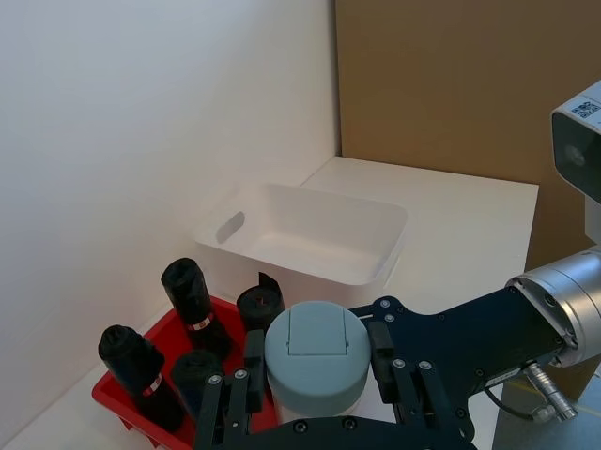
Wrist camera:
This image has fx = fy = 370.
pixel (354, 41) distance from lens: 89 centimeters
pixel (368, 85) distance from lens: 92 centimeters
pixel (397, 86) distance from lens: 89 centimeters
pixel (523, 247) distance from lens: 67 centimeters
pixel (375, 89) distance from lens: 92 centimeters
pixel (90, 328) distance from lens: 50 centimeters
